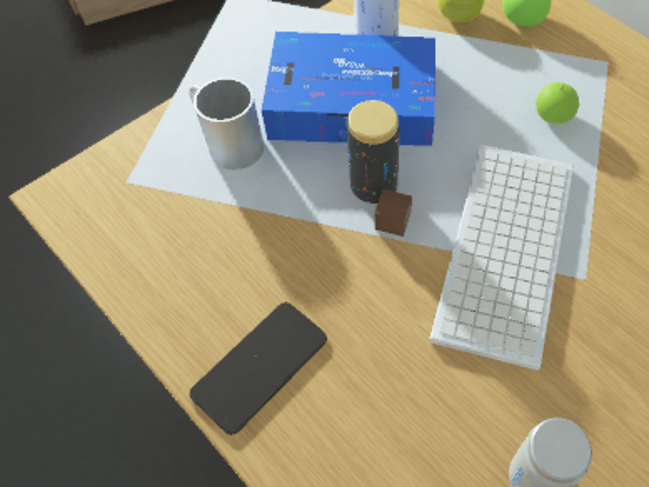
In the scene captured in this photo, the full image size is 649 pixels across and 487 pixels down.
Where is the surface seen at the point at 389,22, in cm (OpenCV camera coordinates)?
(9.6, -32.5, 100.9)

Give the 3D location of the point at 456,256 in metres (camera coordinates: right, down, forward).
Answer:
(0.165, 0.015, 0.854)

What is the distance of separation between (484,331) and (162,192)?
0.461 m

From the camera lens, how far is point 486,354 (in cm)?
79.0

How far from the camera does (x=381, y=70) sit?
958 mm

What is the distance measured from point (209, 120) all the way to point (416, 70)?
292 millimetres

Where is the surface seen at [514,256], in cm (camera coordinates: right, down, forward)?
(23.7, 1.5, 84.4)

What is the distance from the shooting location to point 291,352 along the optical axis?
812 millimetres

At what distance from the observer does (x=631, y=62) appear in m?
1.022

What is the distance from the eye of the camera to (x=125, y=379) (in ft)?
5.666

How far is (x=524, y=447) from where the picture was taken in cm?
64.6

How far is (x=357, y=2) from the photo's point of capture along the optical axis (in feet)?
3.256

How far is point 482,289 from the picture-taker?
828 mm

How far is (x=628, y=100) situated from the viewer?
983 mm
